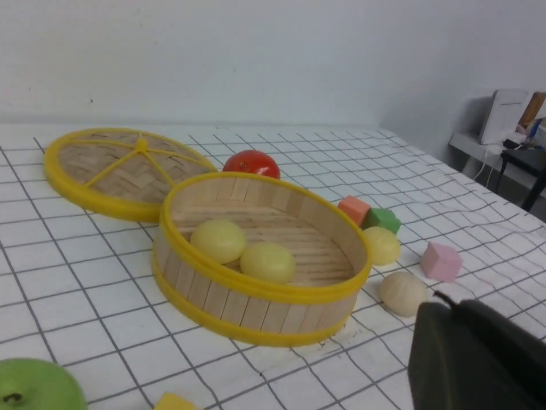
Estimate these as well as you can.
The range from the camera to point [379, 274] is 63.3 cm.
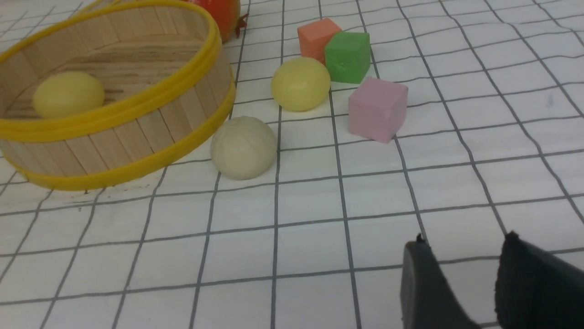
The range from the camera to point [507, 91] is 38.0 cm.
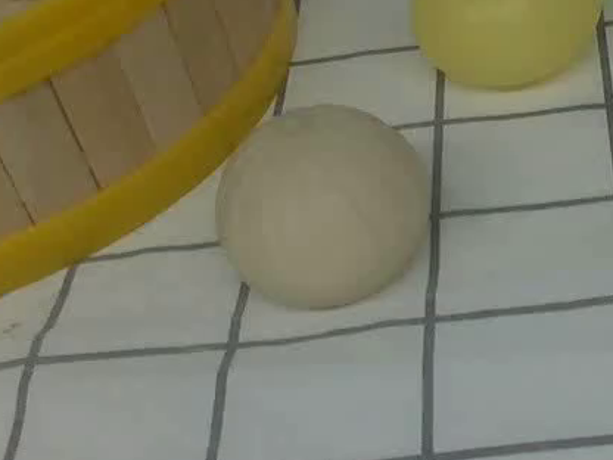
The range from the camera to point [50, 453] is 33.7 cm.
